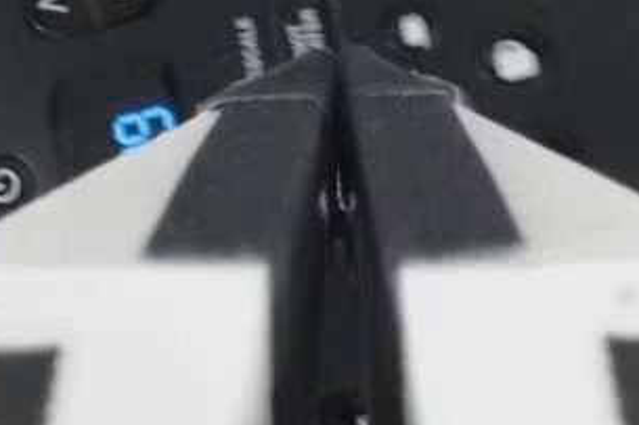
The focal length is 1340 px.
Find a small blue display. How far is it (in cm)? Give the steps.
Position in the image: (133, 124)
Endpoints: (112, 135), (177, 113)
Span in the image = sqrt((177 - 112)**2 + (135 - 113)**2) = 69 px
True span ~ 1.0 cm
Depth = focal length * true span / span in the image = 1340 * 1.0 / 69 = 19.4 cm
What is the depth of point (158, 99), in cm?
19.6
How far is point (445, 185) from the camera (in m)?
0.08
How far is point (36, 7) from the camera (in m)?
0.20
